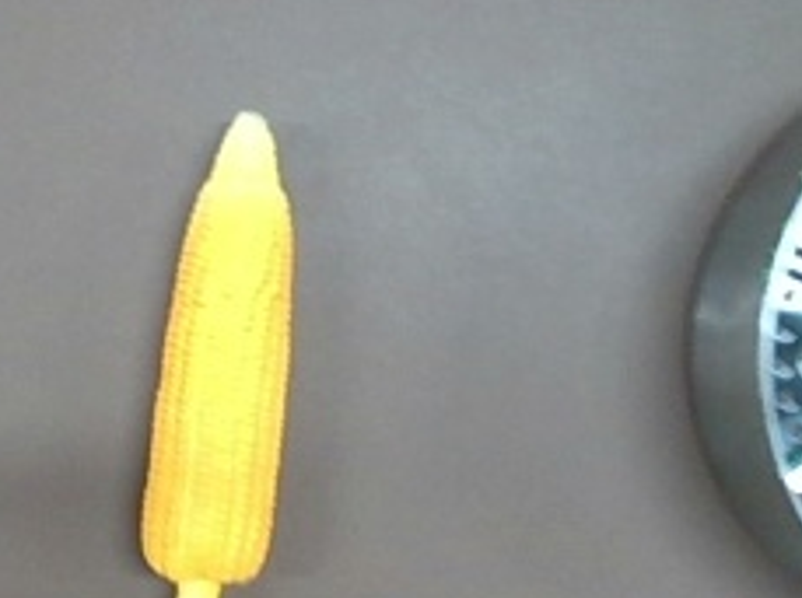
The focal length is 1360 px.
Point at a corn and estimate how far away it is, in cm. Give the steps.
Pixel: (232, 379)
Opposite edges: (158, 374), (287, 389)
Size in pixels = √((287 - 158)² + (389 - 374)²) = 130 px
Physical size ≈ 4.9 cm
Distance = focal length × physical size / size in pixels = 1360 × 4.9 / 130 = 51.3 cm
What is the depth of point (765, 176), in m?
0.50
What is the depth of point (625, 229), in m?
0.54
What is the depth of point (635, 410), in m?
0.54
